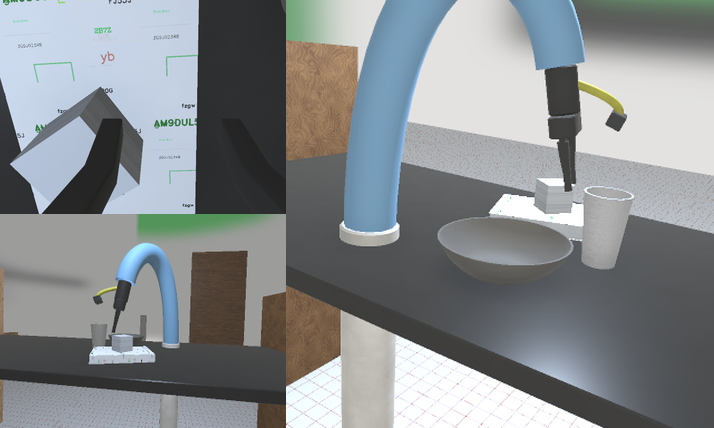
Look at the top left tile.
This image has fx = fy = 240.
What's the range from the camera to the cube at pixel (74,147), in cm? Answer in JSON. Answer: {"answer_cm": 13.1}
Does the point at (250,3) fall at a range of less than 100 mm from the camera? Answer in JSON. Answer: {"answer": false}
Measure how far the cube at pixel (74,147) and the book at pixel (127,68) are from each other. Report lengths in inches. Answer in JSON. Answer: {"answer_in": 2.6}
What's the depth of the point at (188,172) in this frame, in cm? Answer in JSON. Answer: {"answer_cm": 19.7}
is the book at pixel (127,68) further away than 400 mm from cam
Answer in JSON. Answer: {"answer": false}
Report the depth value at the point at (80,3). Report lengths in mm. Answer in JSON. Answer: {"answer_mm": 154}
